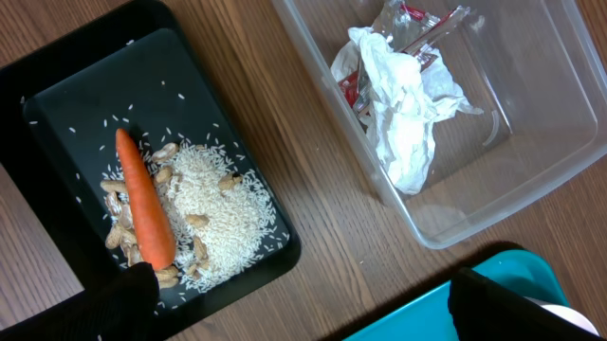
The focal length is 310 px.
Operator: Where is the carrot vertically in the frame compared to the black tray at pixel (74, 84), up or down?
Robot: down
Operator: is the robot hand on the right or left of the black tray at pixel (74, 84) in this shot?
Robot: right
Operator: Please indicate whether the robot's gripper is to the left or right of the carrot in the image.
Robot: right
